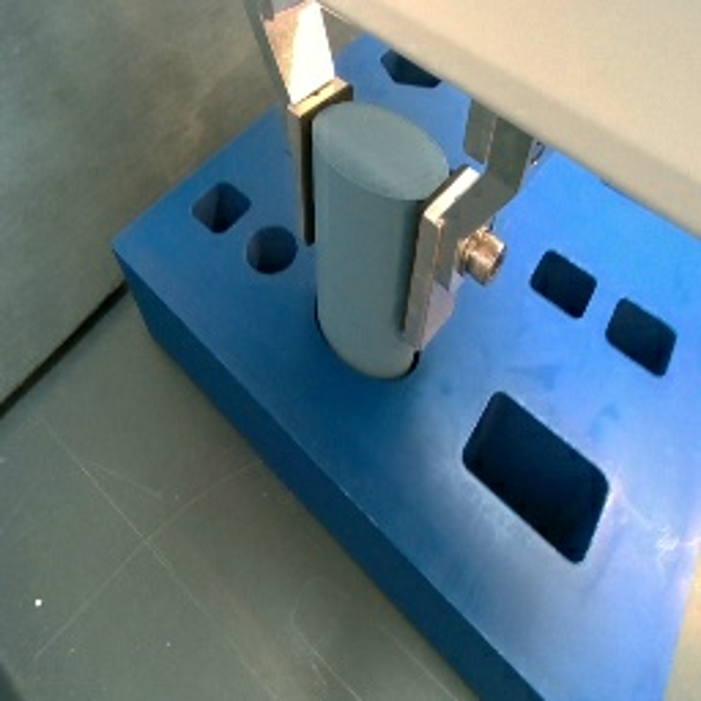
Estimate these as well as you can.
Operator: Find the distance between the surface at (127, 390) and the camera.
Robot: 219 millimetres.
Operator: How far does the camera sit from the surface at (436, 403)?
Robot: 159 millimetres.
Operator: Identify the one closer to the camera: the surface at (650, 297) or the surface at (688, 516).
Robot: The surface at (688, 516).
